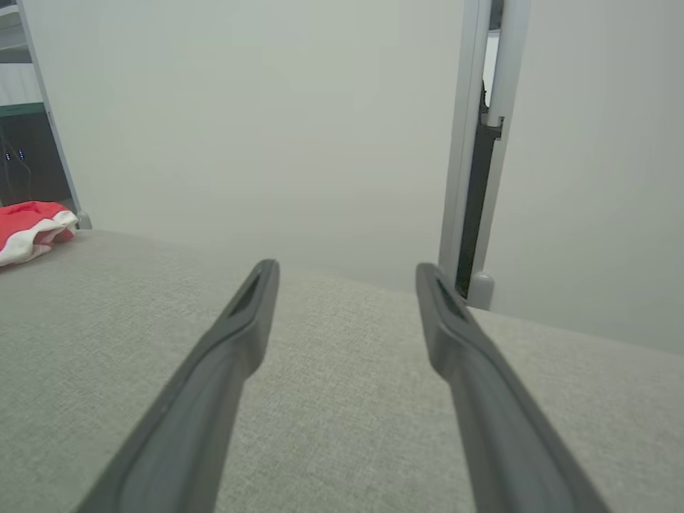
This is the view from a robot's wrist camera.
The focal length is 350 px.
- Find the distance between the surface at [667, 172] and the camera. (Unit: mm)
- The photo places the surface at [667, 172] at a depth of 453 mm.
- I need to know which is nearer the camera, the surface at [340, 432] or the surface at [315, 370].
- Looking at the surface at [340, 432] and the surface at [315, 370], what sits nearer the lens is the surface at [340, 432].
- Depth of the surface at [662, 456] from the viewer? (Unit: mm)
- In this image, the depth of the surface at [662, 456] is roughly 157 mm.
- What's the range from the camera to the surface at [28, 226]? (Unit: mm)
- The range from the camera to the surface at [28, 226] is 427 mm.
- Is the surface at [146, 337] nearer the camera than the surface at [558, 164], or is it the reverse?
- Of the two, the surface at [146, 337] and the surface at [558, 164], the one nearest the camera is the surface at [146, 337].
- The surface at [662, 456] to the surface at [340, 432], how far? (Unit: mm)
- The distance of the surface at [662, 456] from the surface at [340, 432] is about 167 mm.
